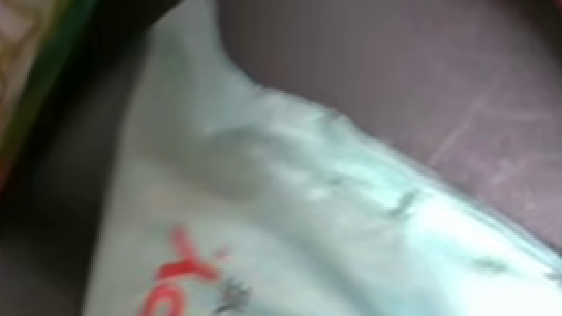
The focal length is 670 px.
### Am I right that point (147, 240) is closer to the camera than point (137, 50), or not?
yep

### what depth is point (319, 52) at
Give it in metres.
roughly 0.094 meters

### Can you tell me which is farther away, point (503, 46) or point (207, 308)?
point (503, 46)

### So how far away from us is point (366, 17) in this picture (metres)?
roughly 0.093 meters

